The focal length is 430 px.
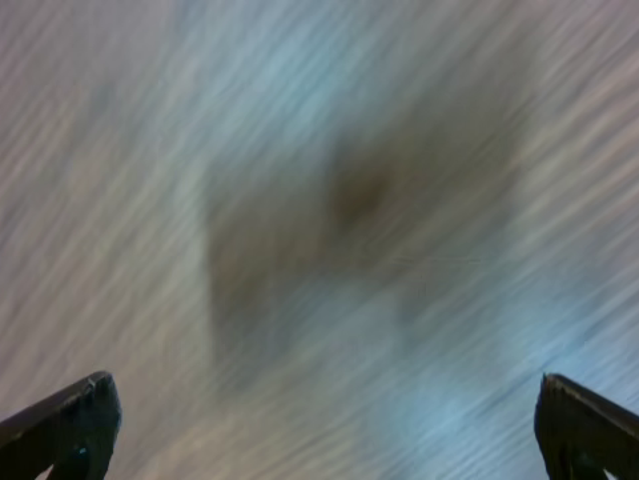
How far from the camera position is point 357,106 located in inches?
5.87

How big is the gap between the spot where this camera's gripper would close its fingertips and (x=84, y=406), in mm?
48

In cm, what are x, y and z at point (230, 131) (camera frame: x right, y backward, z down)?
(-3.2, -15.5, -3.9)

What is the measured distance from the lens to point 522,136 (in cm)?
14.6

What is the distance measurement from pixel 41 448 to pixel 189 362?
11.1 centimetres

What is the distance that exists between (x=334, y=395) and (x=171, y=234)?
9.2 cm

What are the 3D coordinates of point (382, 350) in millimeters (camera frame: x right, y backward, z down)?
(25, -171, 43)

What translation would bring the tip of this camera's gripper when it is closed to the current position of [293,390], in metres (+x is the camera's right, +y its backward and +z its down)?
(-0.012, -0.084, 0.028)

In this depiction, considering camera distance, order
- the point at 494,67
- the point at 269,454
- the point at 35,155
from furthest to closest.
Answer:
the point at 269,454 → the point at 35,155 → the point at 494,67

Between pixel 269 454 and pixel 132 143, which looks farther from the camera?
pixel 269 454

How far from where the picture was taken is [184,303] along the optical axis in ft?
0.571

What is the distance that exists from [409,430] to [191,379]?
9.4cm

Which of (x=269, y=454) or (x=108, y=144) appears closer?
(x=108, y=144)

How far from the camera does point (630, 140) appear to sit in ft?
0.471

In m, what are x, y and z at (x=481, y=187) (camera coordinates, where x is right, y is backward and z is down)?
(0.057, -0.152, -0.019)

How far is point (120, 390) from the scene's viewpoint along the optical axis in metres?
0.187

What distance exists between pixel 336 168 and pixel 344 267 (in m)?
0.037

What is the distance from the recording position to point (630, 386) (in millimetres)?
166

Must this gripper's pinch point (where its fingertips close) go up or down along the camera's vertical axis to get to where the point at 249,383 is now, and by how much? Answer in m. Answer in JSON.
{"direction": "down", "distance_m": 0.025}

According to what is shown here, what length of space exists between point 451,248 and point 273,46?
0.095 m

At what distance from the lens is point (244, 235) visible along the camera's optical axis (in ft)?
0.539

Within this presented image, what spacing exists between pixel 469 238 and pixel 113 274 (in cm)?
13.9

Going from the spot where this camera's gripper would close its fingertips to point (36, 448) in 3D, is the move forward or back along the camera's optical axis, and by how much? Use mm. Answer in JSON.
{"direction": "back", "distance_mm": 25}

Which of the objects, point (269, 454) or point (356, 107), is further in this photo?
point (269, 454)

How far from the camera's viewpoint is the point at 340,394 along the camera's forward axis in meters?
0.178

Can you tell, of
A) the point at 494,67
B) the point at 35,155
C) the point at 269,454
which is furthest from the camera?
the point at 269,454

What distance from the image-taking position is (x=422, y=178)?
0.502ft
